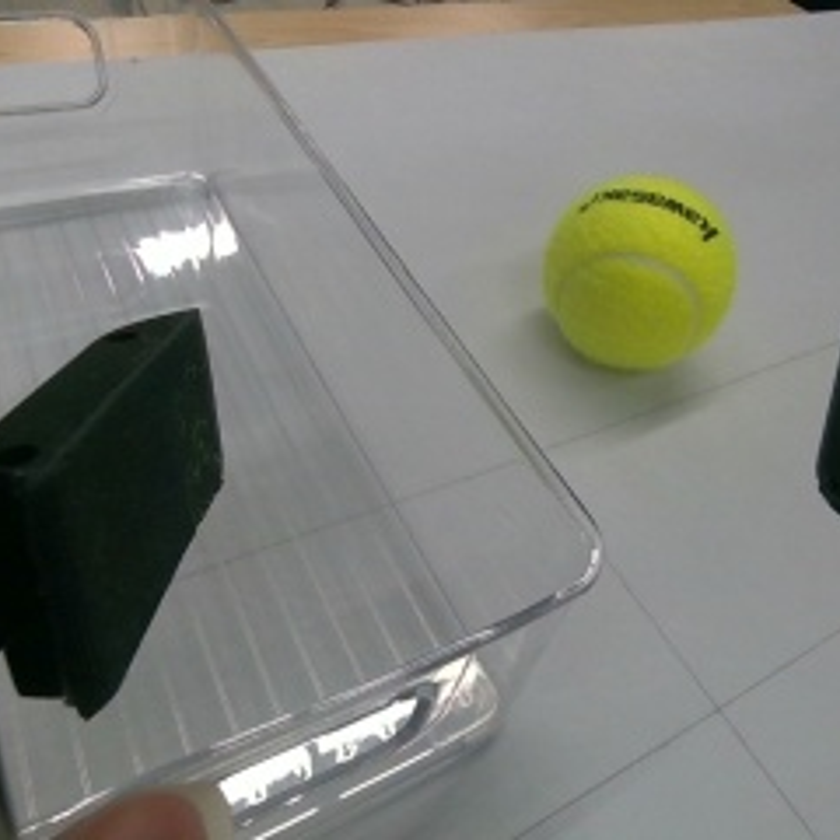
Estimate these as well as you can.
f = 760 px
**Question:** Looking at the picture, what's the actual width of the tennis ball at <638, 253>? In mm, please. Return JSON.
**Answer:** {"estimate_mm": 61}

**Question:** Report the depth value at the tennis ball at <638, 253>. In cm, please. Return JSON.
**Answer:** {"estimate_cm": 24}

